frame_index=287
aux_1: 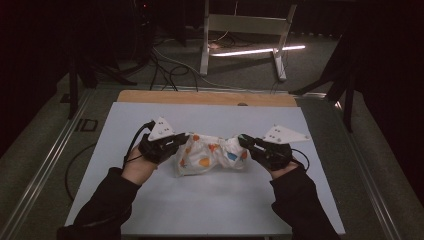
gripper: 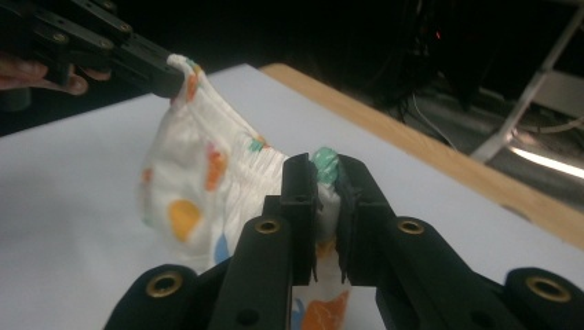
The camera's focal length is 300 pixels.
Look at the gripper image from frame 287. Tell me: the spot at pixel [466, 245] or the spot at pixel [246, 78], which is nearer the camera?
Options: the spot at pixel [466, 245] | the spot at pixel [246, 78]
the spot at pixel [466, 245]
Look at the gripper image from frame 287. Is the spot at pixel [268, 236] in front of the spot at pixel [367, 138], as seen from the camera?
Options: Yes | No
Yes
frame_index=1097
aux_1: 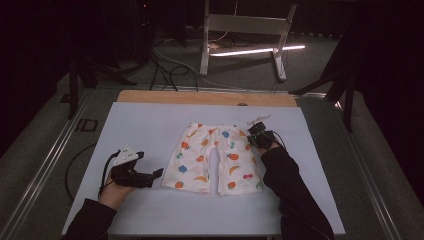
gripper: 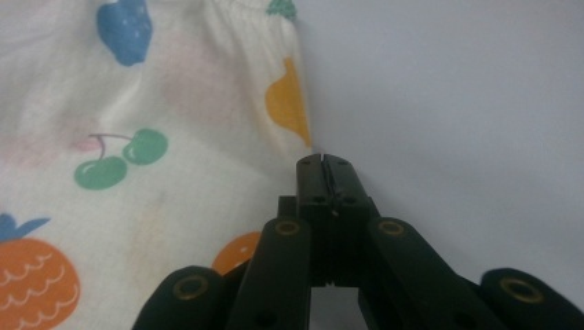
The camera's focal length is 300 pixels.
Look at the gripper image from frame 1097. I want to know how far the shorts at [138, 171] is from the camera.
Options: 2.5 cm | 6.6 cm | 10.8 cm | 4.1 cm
10.8 cm
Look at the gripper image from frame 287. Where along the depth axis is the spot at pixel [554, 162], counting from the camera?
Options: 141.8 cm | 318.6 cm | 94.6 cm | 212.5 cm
141.8 cm
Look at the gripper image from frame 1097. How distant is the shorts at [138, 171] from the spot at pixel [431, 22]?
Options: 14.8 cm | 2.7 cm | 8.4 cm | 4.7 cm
14.8 cm
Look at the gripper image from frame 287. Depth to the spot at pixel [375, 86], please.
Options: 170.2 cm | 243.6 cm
170.2 cm
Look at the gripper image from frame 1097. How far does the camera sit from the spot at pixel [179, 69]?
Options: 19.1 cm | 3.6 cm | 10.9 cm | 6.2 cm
10.9 cm
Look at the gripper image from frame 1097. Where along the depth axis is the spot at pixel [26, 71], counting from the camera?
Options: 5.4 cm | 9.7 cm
9.7 cm
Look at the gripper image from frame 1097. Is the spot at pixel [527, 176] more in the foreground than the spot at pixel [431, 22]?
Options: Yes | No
Yes
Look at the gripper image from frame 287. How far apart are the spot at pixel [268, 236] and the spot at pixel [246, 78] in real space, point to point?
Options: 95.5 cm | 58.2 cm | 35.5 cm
58.2 cm
